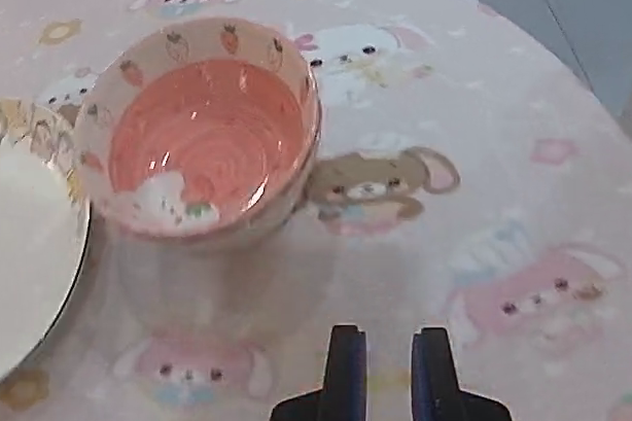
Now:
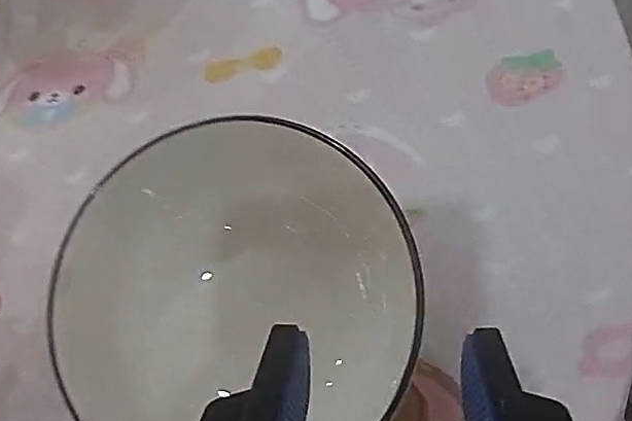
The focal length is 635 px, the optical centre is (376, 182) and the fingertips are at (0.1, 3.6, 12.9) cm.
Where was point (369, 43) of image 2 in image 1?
[506, 372]
